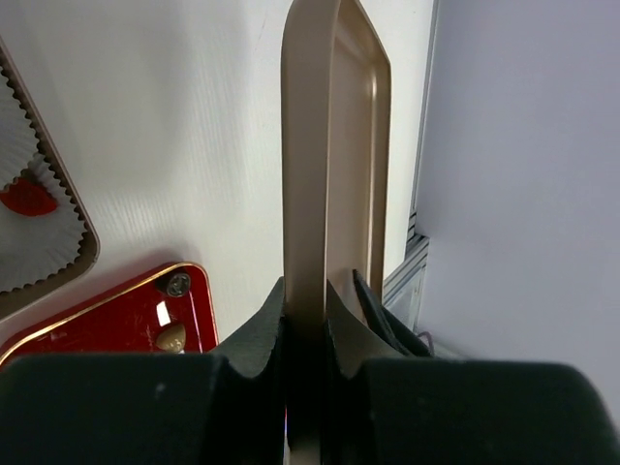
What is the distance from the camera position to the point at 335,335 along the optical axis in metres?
0.09

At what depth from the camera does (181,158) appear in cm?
30.8

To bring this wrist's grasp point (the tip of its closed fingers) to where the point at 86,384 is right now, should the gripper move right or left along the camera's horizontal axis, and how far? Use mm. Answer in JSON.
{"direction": "left", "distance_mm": 16}

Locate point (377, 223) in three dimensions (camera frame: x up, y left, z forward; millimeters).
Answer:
(8, -47, 272)

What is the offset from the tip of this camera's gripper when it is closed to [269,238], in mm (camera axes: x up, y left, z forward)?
(14, 43, 278)

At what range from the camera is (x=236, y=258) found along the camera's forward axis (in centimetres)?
39.8

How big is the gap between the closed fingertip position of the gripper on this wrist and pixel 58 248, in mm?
174

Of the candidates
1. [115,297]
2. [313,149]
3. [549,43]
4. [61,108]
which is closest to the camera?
[313,149]

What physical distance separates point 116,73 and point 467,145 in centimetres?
61.5

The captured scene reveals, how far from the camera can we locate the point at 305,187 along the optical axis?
0.315 ft

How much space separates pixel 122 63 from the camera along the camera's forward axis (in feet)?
0.82

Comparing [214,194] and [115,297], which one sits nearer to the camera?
[115,297]

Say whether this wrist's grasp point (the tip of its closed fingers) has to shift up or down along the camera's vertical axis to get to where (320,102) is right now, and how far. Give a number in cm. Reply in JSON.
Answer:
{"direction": "up", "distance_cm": 5.0}

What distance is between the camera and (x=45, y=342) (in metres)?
0.27

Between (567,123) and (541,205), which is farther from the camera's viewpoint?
(541,205)

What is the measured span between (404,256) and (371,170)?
0.57m

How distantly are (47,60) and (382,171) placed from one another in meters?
0.21

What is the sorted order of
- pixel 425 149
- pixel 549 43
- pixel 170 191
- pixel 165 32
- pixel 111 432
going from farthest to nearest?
pixel 425 149 → pixel 549 43 → pixel 170 191 → pixel 165 32 → pixel 111 432

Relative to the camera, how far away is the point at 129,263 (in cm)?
30.3

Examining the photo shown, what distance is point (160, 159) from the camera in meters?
0.29

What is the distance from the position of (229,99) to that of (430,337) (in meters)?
0.84

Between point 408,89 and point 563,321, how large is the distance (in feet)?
1.78

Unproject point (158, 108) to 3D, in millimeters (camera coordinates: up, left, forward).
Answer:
(93, 113, 279)

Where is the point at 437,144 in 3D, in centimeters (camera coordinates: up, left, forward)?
(17.4, -24.4, 73.3)

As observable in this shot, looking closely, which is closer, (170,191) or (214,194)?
(170,191)

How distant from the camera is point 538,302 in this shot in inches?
29.41
